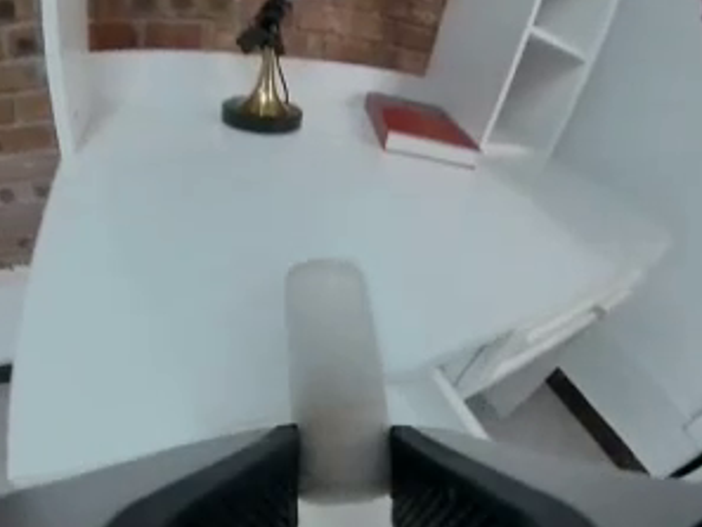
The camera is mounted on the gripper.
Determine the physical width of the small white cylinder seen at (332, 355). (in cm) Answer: Close to 3.3 centimetres.
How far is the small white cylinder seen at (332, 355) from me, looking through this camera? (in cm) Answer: About 11.8 centimetres.
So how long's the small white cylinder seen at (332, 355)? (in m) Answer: It measures roughly 0.084 metres.
